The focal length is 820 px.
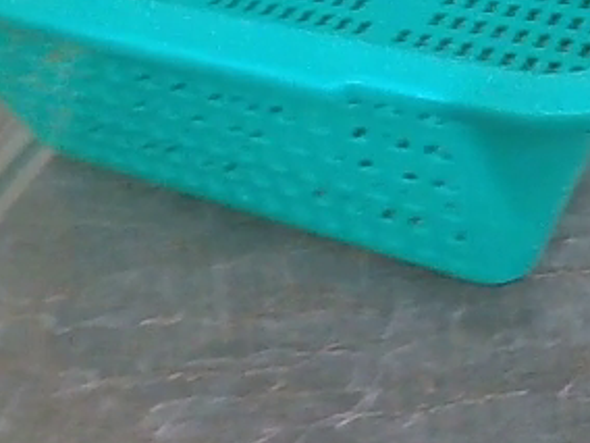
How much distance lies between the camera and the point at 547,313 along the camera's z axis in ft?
0.789

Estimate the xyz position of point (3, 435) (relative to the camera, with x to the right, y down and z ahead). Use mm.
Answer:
(-86, 63, 243)

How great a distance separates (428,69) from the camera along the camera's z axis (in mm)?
158

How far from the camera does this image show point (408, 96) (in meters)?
0.156

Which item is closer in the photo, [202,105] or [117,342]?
[202,105]

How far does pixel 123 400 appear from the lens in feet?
0.802

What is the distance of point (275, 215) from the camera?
27.2 centimetres

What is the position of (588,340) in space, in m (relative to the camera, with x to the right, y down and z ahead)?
(0.086, 0.035, 0.232)

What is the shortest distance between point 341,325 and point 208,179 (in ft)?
0.214

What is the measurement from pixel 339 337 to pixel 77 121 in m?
0.112

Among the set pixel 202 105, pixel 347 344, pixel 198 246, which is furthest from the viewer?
pixel 198 246

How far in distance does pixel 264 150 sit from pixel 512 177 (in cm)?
7.3

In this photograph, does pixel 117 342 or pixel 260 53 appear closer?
pixel 260 53

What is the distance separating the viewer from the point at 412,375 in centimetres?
23.4

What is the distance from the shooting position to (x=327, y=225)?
10.19 inches

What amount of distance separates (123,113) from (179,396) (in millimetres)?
87

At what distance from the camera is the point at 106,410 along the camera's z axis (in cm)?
24.3
